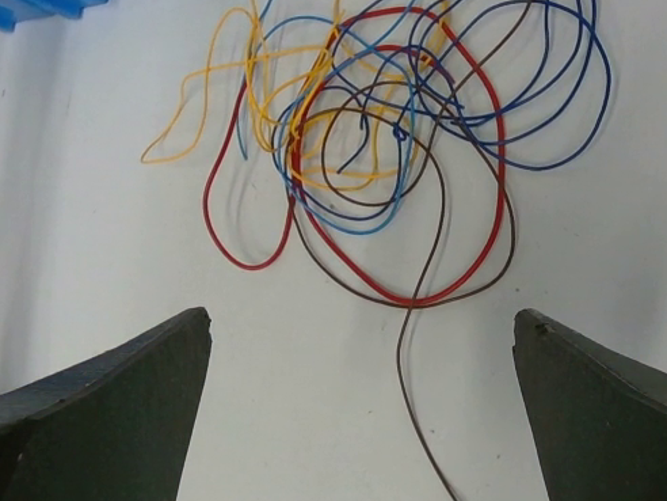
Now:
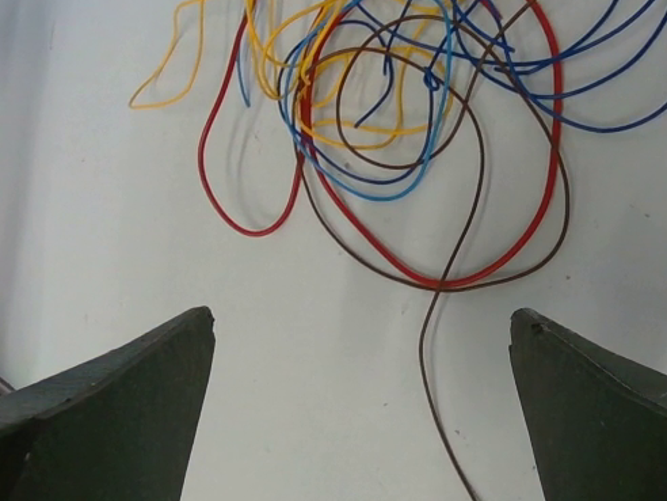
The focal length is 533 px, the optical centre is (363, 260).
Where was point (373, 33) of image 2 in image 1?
[351, 96]
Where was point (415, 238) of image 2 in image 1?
[390, 264]
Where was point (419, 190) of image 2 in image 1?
[392, 224]
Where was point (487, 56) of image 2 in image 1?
[443, 112]
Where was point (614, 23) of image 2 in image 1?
[542, 83]
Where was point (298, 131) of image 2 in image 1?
[290, 177]
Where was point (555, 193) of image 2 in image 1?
[503, 221]
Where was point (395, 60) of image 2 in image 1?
[369, 117]
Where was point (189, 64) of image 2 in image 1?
[193, 125]
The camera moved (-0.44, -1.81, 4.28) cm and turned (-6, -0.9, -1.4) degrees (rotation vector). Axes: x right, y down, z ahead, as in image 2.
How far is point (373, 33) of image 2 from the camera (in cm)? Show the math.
Same point in image 1: (351, 96)
Lens distortion: small
Without the rotation = (351, 96) rotated by (6, 0.9, 1.4) degrees = (364, 33)
Shift in x = 364 - 373 = -9 px, too small to triangulate
Depth ≈ 27.0 cm
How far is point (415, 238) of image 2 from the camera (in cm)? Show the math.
Same point in image 1: (390, 264)
Lens distortion: small
Without the rotation = (390, 264) rotated by (6, 0.9, 1.4) degrees = (399, 209)
Shift in y = 209 - 238 = -29 px
Pixels from centre = 209 - 260 = -51 px
Depth = (focal length * move down - pixels from centre * move ahead) / shift = (533 * (-1.81) - (-51) * 4.28) / (-29) = (-964.73 - (-218.28)) / (-29) = -746.45 / (-29) = 25.7 cm
